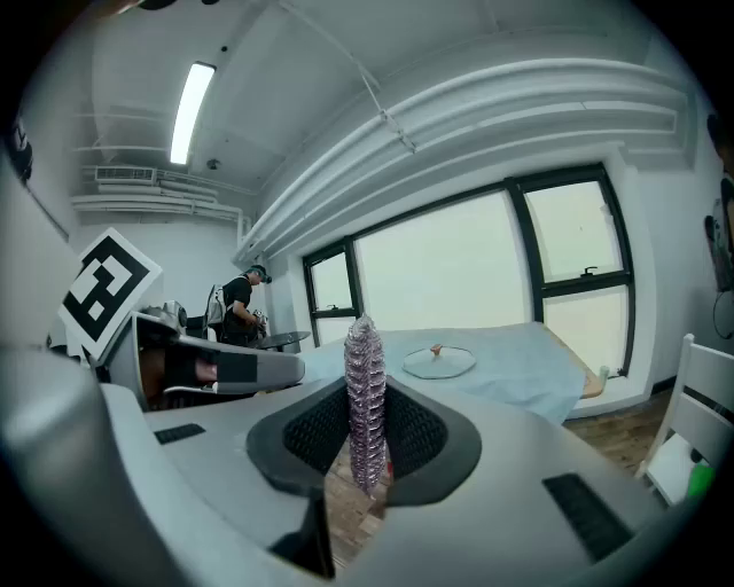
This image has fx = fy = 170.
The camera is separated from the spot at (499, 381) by 0.41 m.
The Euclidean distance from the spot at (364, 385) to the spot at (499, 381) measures 0.57 m.
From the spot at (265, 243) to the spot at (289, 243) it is 0.36 m.
